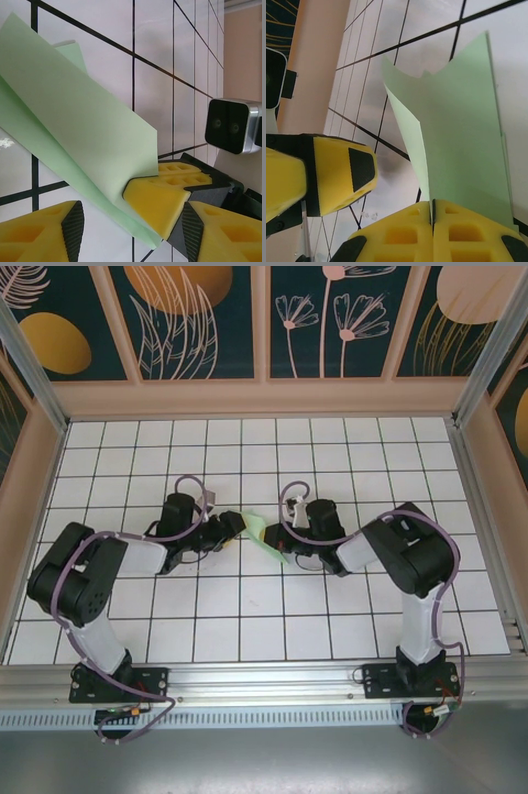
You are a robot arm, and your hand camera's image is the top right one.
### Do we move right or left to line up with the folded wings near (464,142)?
right

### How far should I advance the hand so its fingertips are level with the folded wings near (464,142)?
0.036m

